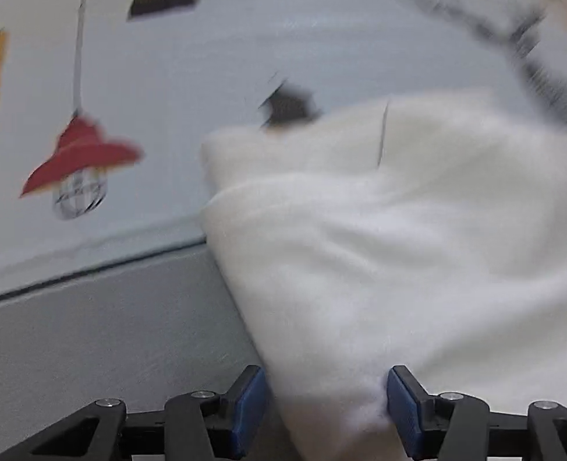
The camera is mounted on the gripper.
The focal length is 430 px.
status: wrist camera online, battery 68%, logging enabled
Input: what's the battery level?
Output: The battery is at 68%.
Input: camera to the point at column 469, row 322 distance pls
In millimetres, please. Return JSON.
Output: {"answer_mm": 165}
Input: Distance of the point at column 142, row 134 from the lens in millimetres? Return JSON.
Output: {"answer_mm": 254}
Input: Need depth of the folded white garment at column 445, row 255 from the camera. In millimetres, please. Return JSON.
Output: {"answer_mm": 182}
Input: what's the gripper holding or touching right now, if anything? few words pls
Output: Apparently a piece of pale fabric
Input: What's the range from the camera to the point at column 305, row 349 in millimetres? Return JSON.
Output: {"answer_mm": 158}
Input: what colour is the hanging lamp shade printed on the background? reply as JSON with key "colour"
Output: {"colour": "red"}
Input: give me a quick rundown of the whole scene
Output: A large piece of off-white cloth fills the right side of the view, with dark gripper fingers with blue parts at the bottom edge. Behind it is a grey surface on the left and a pale backdrop with printed pictures, including a hanging lamp. The backdrop is a bit blurry.
